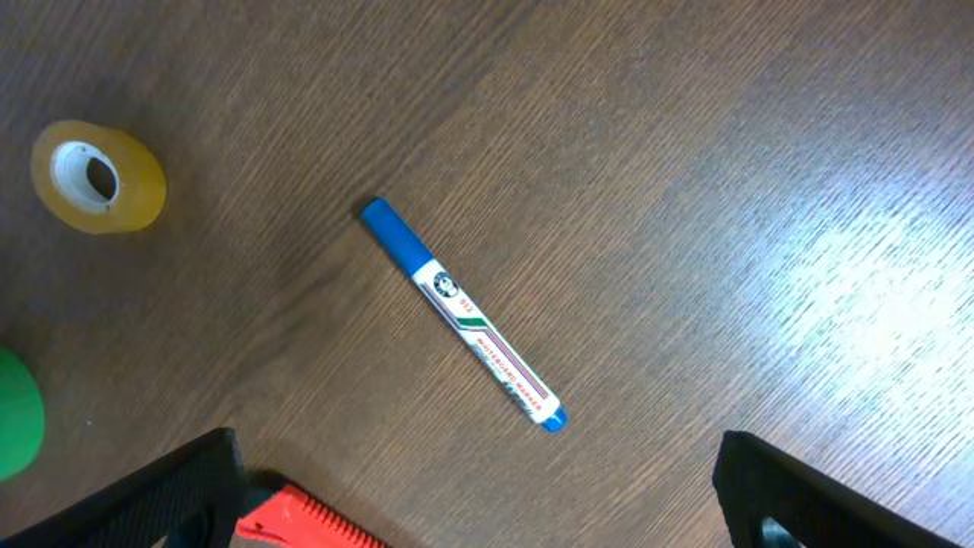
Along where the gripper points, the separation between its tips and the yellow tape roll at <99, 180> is 18.0 cm.
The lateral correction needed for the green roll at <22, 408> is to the left.
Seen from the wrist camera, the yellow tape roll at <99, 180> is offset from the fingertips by 20.2 cm left.
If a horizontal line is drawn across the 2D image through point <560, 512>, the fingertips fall above it.
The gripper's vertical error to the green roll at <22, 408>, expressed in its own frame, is 10.8 cm down.
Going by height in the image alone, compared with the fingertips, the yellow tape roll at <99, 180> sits higher.
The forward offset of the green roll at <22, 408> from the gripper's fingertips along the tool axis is 13.9 cm.
